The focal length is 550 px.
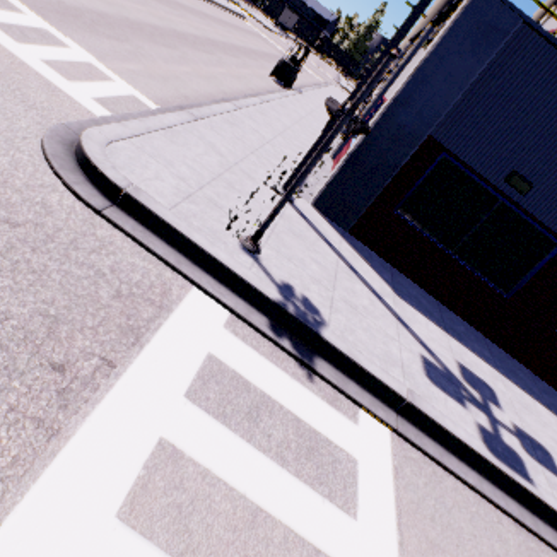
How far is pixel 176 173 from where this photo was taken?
799 cm

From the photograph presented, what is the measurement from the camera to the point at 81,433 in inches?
143

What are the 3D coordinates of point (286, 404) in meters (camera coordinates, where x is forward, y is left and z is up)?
(5.54, -0.06, -1.28)

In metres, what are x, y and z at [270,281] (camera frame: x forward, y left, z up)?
(7.05, 0.12, -0.04)

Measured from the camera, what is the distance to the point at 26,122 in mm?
6831

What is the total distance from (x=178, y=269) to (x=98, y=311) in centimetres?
156

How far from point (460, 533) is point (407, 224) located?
23.1 feet

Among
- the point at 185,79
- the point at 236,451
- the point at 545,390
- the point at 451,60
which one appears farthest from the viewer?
the point at 185,79

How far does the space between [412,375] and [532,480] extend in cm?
198

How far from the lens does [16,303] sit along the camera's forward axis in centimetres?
421

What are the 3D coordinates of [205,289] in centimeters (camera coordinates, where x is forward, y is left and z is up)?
(624, 85, -13)

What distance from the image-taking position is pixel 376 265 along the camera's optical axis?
36.1 ft

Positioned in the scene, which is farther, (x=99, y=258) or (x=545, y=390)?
(x=545, y=390)

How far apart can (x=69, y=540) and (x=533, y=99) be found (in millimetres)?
10676

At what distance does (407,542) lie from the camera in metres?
5.02

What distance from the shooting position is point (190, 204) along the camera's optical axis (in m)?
7.38

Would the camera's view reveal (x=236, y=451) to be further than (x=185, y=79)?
No

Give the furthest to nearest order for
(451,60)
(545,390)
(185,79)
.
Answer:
(185,79)
(545,390)
(451,60)

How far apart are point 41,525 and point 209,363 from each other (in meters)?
2.43

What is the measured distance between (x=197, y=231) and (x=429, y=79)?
614cm

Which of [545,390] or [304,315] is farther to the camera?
[545,390]

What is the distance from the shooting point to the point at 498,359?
11168 mm

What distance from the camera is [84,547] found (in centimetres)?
304
